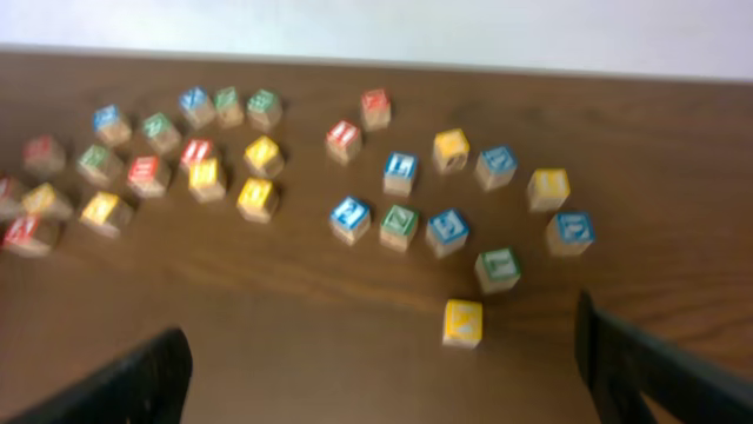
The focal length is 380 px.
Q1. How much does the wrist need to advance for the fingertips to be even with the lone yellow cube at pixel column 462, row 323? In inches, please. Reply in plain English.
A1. Only counting the approach direction, the lone yellow cube at pixel column 462, row 323 is forward of the fingertip plane by 7.2 inches.

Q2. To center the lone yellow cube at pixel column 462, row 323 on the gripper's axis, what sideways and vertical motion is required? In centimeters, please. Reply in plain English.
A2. The in-plane displacement from the gripper axis to the lone yellow cube at pixel column 462, row 323 amounts to 7.6 centimeters to the right and 15.1 centimeters down.

